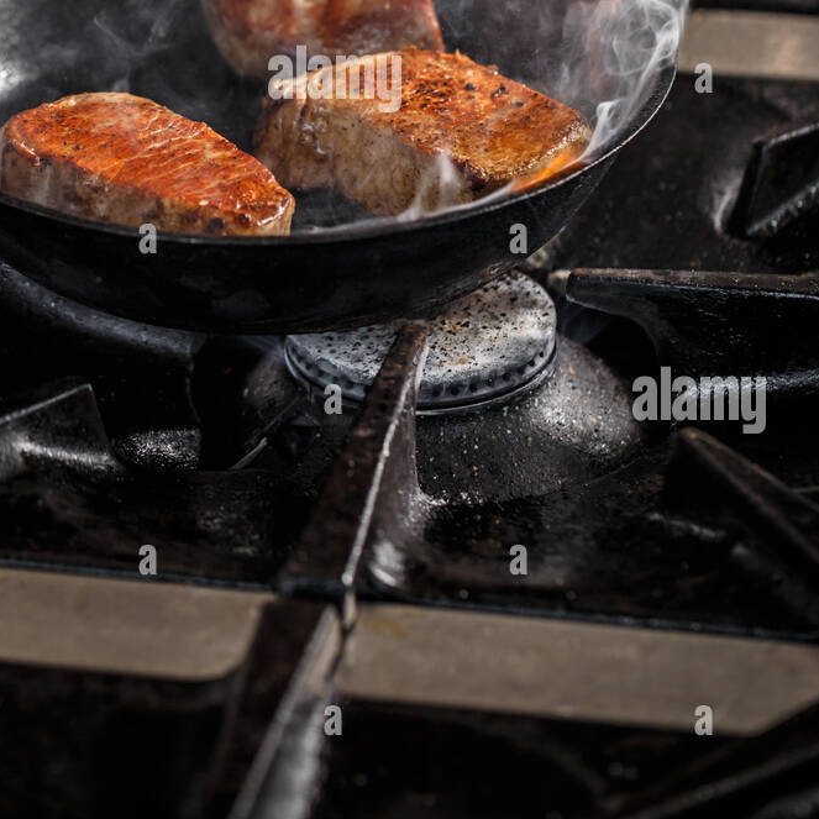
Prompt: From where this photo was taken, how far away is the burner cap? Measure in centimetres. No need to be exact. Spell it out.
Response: Eighty-two centimetres.

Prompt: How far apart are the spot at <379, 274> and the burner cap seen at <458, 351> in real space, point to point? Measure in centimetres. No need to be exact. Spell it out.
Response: Eight centimetres.

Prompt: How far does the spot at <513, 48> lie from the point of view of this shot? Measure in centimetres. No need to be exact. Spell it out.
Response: Ninety-two centimetres.

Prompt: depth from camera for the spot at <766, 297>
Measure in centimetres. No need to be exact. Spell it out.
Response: Eighty centimetres.

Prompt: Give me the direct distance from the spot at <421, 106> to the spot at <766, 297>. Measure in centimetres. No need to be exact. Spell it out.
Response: Twelve centimetres.

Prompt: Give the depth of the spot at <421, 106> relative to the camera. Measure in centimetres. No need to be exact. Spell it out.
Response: Eighty-three centimetres.

